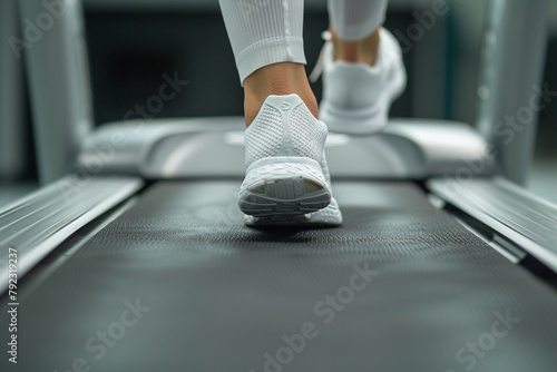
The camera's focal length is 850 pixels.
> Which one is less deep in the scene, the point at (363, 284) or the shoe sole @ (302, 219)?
the point at (363, 284)
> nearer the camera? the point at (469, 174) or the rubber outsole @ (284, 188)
the rubber outsole @ (284, 188)
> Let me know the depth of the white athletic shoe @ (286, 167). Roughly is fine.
78 cm
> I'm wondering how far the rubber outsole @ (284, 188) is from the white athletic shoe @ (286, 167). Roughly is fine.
2 cm
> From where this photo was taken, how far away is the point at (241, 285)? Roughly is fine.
71 cm
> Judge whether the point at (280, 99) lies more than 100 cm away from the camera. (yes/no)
no
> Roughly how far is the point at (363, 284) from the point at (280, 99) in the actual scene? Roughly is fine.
21 cm
